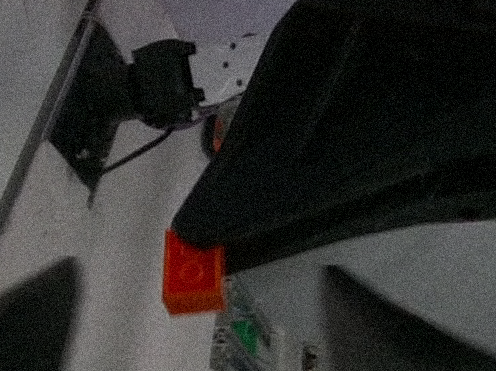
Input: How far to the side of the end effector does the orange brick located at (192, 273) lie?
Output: Best guess: 0.1 centimetres to the left.
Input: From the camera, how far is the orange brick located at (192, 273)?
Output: Depth: 14.4 centimetres.
